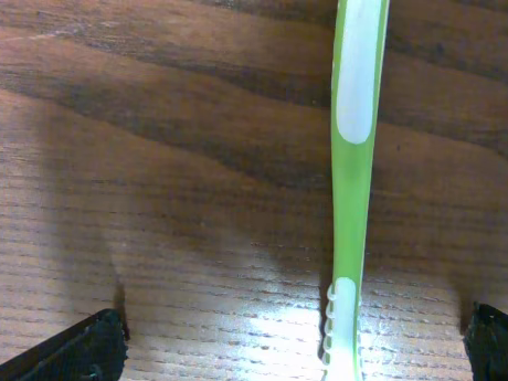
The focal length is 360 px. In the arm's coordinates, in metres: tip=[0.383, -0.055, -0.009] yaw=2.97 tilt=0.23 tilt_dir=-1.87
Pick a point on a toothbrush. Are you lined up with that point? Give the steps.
Toothbrush: at (360, 23)
Where the gripper would land: (284, 322)
Gap right in the image: about 0.016 m
Gap up in the image: about 0.073 m
Image right, in the arm's axes = (cos(yaw), sin(yaw)) = (cos(2.97), sin(2.97)) = (-0.985, 0.171)
Image up, in the arm's axes = (-sin(yaw), cos(yaw)) = (-0.171, -0.985)
Move = gap right * image right + gap up * image up = 0.016 * (-0.985, 0.171) + 0.073 * (-0.171, -0.985) = (-0.028, -0.069) m
Goal = tip + move = (0.383, -0.055) + (-0.028, -0.069) = (0.355, -0.124) m
Length of the move = sqrt((-0.028)^2 + (-0.069)^2) = 0.074 m
Lined up (within 0.02 m)? 0.074 >= 0.02, so no
